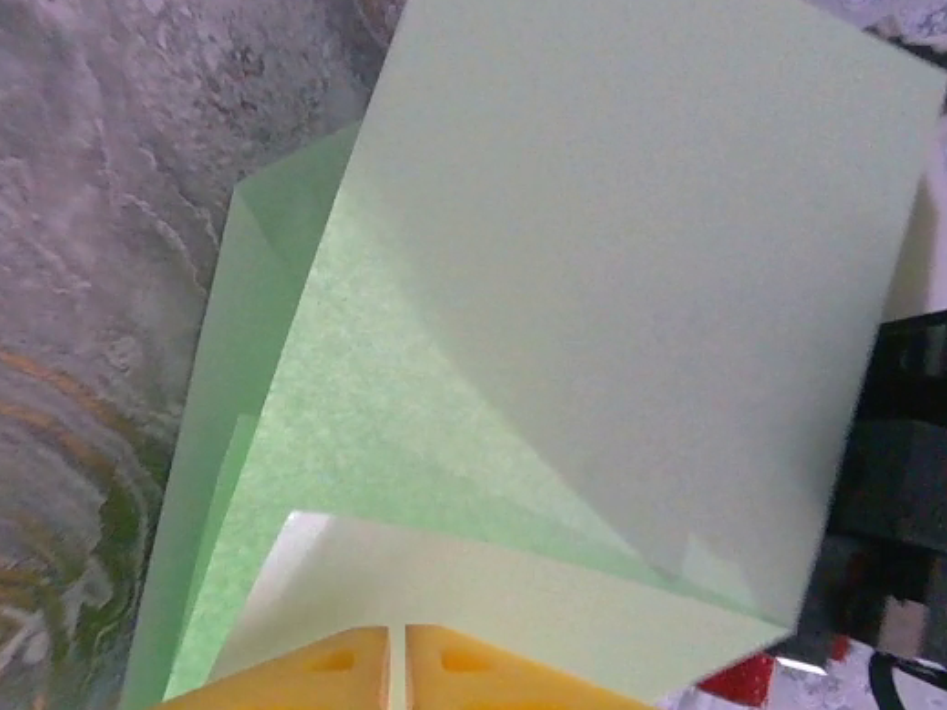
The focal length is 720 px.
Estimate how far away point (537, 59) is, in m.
0.114
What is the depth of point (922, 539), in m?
0.109
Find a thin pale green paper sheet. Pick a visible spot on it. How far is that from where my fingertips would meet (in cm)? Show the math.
Where the fingertips would meet: pixel (394, 666), depth ≈ 9.3 cm
Thin pale green paper sheet: pixel (577, 342), depth ≈ 11.5 cm
Forward = object depth - fingertip depth = 11.5 - 9.3 = 2.2 cm
Right of the fingertips ≈ 3.0 cm
Down from the fingertips ≈ -4.4 cm
Straight-line distance = √(forward² + right² + down²) = √(2.2² + 3.0² + (-4.4)²) = 5.8 cm
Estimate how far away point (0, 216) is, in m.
0.101
